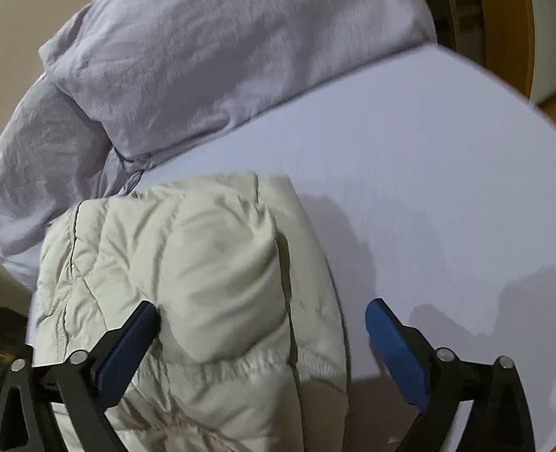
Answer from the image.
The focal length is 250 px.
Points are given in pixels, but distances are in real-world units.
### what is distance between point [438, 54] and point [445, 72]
Approximately 6.0 cm.

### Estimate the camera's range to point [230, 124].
The depth is 33.6 cm.

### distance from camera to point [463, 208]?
That's 15.5 cm.

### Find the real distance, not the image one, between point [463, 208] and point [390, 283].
About 8.4 cm.

